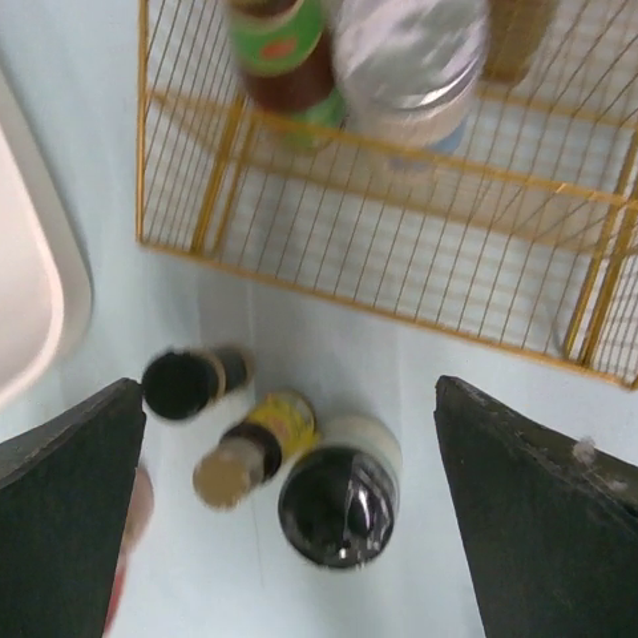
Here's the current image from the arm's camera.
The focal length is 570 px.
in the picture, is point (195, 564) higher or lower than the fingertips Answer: lower
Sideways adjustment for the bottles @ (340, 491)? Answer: right: 1.0 inches
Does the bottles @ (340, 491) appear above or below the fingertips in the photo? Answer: below
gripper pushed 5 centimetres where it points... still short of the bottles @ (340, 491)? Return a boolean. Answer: false
